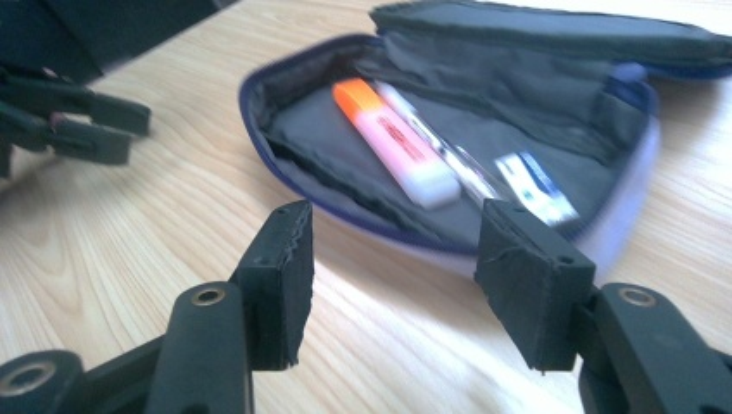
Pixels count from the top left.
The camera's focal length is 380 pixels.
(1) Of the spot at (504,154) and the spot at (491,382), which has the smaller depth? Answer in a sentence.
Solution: Pretty sure it's the spot at (491,382).
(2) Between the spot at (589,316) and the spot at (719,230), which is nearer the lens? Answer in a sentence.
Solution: The closer one is the spot at (589,316).
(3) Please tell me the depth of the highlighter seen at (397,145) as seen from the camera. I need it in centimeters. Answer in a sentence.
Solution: It's roughly 20.0 cm from the lens.
